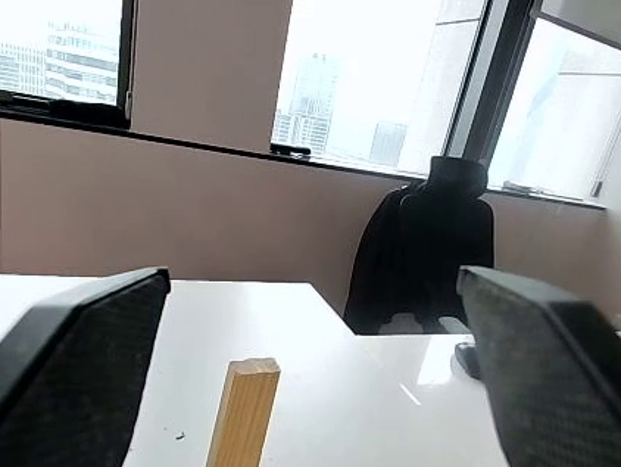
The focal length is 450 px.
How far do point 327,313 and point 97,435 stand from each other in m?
0.888

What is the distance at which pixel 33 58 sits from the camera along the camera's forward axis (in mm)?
1405

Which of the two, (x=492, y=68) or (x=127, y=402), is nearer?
(x=127, y=402)

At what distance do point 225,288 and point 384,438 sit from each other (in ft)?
1.599

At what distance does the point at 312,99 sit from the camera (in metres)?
1.764

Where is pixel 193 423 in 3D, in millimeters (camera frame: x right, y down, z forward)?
(-151, 246, 574)

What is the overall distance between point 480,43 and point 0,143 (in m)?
1.864

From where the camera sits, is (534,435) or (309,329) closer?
(534,435)

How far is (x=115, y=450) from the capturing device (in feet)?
0.262

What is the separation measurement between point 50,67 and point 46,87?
6.4 centimetres

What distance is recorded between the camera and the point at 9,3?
4.419ft

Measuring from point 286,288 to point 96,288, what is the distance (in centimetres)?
95.0

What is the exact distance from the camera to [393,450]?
59.3 cm

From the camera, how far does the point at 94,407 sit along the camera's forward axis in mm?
74

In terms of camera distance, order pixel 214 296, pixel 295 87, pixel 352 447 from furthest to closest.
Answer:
1. pixel 295 87
2. pixel 214 296
3. pixel 352 447

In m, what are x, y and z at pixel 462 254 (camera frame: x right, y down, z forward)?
(0.564, 0.077, 1.631)

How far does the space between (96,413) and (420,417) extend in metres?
0.683

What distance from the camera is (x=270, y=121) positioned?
1597mm

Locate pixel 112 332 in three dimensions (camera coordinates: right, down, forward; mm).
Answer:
(-35, 17, 79)

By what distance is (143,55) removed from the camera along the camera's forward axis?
1416 millimetres

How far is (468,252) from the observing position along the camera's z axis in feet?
5.385

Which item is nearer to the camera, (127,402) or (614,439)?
(614,439)

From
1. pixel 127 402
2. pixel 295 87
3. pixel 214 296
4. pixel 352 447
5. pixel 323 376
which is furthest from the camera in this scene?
pixel 295 87
